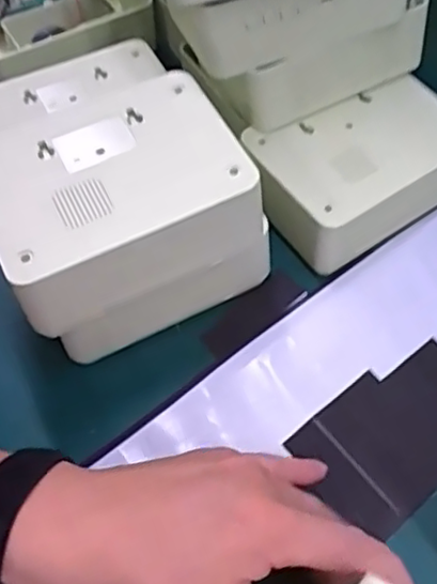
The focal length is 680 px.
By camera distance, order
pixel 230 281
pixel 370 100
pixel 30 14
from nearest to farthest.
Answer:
pixel 230 281 < pixel 370 100 < pixel 30 14

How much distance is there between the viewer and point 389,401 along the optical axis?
16.10 inches

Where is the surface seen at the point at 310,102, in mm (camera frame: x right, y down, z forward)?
(63, -130, 454)

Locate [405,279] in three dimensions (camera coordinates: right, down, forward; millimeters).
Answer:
(124, -8, 444)

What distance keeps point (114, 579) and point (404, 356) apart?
0.768 feet

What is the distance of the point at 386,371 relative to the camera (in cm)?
41.6

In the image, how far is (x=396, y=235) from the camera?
463 millimetres

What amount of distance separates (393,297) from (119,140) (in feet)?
0.661

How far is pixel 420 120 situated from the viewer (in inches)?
17.88

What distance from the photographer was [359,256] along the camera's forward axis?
454 mm

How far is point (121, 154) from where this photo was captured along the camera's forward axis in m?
0.369

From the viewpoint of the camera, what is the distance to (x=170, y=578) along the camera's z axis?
0.256 meters

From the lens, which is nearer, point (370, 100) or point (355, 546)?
point (355, 546)

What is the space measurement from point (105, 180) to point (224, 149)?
66 mm

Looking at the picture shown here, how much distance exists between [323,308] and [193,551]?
21.1 centimetres

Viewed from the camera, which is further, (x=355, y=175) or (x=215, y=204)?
(x=355, y=175)

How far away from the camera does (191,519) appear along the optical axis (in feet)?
0.881

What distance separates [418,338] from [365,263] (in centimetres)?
6.3

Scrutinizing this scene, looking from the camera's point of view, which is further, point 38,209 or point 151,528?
point 38,209

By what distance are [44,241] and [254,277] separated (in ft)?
0.467

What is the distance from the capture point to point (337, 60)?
0.437 metres

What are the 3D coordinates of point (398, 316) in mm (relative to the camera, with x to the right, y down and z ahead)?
(116, 15, 432)

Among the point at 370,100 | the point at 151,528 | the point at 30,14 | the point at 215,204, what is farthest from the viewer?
the point at 30,14
